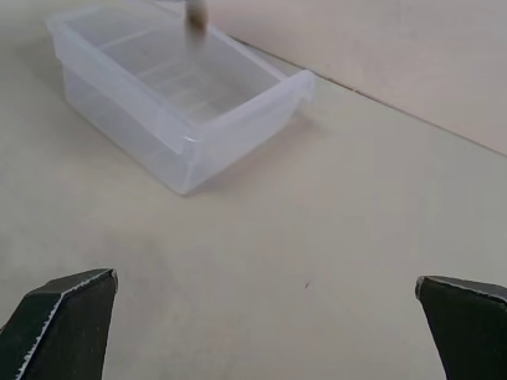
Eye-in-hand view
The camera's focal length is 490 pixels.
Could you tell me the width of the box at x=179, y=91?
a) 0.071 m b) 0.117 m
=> b) 0.117 m
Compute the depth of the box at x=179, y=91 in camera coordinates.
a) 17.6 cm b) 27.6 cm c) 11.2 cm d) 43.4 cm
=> b) 27.6 cm
